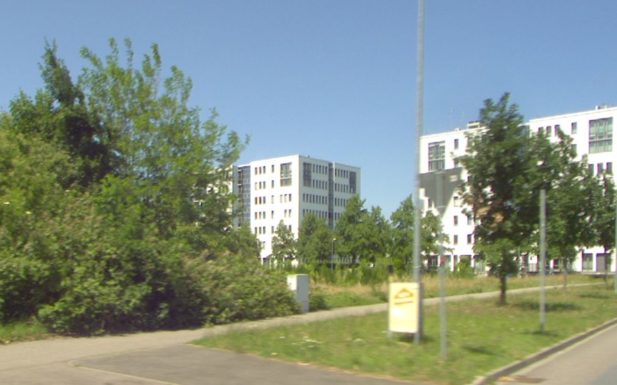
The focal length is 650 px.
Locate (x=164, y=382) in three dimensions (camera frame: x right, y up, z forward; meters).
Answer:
(-1.98, -2.52, 8.64)

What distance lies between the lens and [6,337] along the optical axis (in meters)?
11.7

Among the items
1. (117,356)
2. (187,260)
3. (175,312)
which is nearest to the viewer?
(117,356)

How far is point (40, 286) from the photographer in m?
13.3

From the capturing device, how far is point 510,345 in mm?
13137

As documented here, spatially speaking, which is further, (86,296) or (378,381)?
(86,296)

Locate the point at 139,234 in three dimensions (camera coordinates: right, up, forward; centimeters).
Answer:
(-411, -95, 1539)

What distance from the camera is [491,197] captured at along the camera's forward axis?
22579 millimetres

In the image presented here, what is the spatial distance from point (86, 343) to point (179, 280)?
3.62 m

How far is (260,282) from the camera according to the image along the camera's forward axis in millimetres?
20513

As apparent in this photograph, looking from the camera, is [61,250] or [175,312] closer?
[61,250]

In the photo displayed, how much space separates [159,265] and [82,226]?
216 cm

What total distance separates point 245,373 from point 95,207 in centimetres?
799

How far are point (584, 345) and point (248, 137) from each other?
11.5 m

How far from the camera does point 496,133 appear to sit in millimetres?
22386

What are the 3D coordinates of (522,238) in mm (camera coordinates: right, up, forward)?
(6499, -1454, 21846)

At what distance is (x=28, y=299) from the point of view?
522 inches

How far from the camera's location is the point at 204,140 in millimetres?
20750

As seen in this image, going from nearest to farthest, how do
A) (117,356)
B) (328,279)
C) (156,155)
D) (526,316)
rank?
1. (117,356)
2. (526,316)
3. (156,155)
4. (328,279)

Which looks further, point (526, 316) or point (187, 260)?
point (526, 316)

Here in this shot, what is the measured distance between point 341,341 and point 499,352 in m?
2.82

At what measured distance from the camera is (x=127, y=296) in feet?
46.2

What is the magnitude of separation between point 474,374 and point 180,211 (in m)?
11.4
